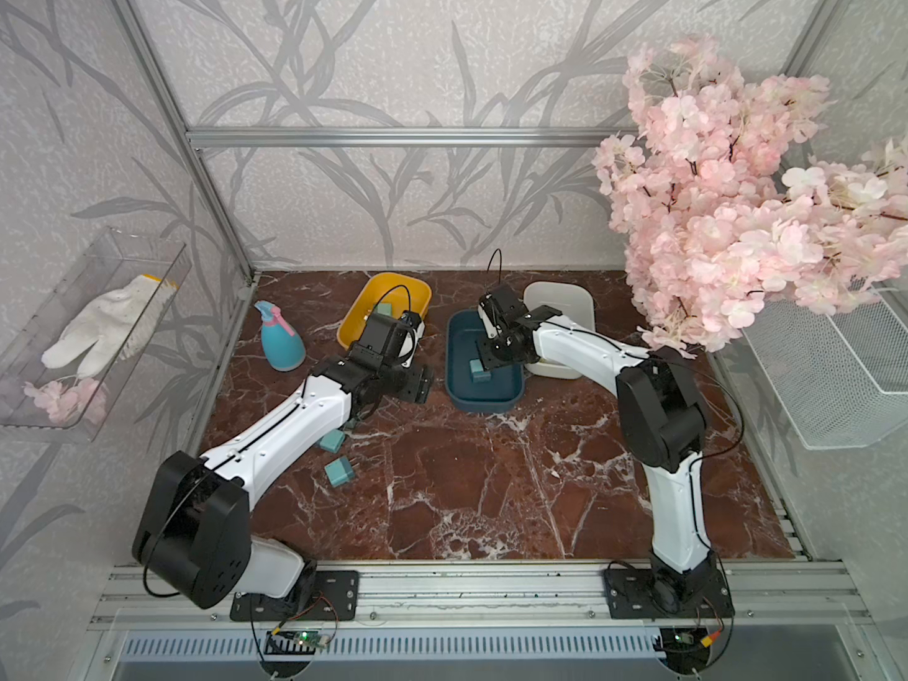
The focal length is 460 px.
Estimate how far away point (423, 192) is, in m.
1.098
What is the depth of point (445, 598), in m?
0.761
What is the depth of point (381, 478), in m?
0.879
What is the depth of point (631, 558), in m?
0.790
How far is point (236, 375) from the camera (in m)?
1.031
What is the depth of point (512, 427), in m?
0.948
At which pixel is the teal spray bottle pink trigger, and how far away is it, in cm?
(285, 352), 100.6 cm
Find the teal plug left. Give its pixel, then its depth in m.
(333, 441), 0.904 m
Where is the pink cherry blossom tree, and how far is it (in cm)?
(714, 215), 54.1 cm
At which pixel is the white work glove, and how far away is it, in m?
(118, 323), 0.701 m
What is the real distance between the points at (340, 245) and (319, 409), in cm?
74.0
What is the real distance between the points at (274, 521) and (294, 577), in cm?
22.3
